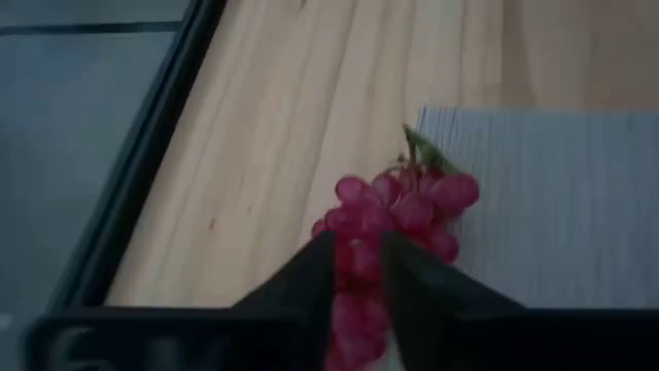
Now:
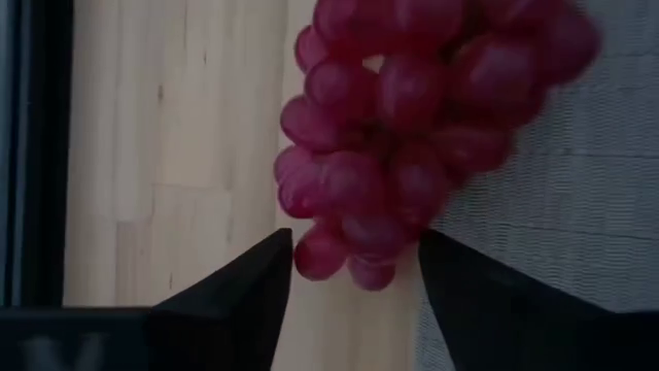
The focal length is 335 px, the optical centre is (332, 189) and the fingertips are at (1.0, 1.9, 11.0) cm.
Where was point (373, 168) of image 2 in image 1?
[353, 302]
